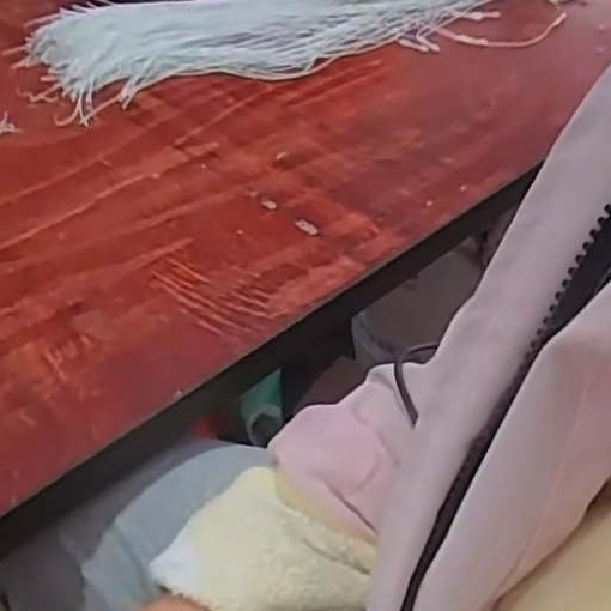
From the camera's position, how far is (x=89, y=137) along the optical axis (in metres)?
0.610

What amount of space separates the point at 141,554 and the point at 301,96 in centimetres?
42.2

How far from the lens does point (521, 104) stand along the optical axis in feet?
2.255

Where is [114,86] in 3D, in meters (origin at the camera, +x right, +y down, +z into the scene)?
(-0.162, -0.185, 0.671)

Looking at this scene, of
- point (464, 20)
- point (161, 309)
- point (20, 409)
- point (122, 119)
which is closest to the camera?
point (20, 409)

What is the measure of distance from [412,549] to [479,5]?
2.520 feet

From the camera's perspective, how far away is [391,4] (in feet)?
2.702

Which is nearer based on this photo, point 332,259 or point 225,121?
point 332,259

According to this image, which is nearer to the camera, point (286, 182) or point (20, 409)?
point (20, 409)

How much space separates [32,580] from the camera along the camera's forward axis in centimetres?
41.6

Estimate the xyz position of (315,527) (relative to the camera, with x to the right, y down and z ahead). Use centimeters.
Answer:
(0.4, 8.9, 32.0)

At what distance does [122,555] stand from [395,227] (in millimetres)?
271

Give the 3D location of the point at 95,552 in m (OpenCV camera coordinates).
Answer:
(-0.104, 0.123, 0.398)

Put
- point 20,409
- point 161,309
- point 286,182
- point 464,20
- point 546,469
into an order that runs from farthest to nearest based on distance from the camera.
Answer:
point 464,20, point 286,182, point 161,309, point 20,409, point 546,469

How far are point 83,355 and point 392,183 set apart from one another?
0.840ft

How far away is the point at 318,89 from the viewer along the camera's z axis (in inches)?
27.25

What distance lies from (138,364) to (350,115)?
1.045 feet

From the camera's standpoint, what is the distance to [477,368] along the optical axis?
0.670ft

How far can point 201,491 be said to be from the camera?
0.423m

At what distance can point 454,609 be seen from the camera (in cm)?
21.5

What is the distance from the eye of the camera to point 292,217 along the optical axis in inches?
21.29

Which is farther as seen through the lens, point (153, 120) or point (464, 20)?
point (464, 20)

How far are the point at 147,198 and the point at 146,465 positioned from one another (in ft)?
0.703
